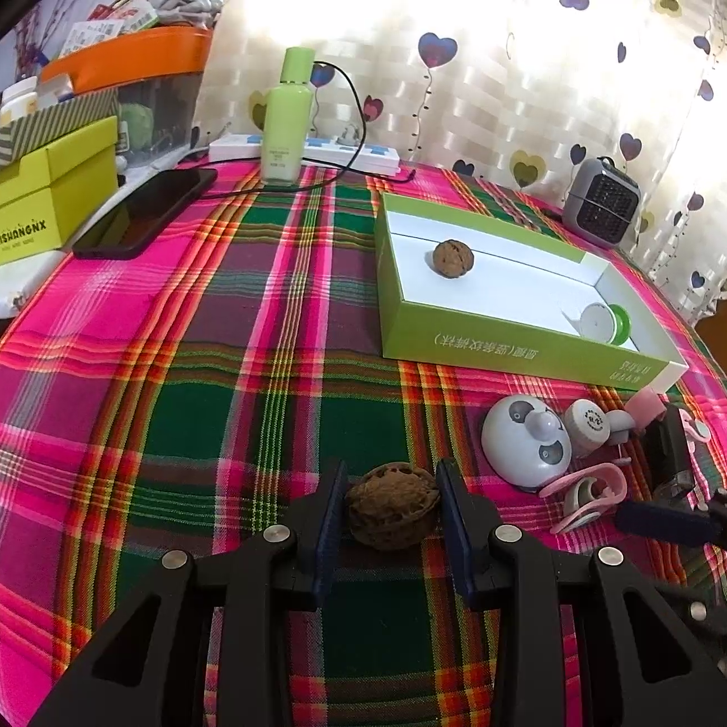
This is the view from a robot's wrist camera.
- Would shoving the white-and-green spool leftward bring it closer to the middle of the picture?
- Yes
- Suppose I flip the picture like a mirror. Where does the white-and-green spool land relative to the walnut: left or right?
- Left
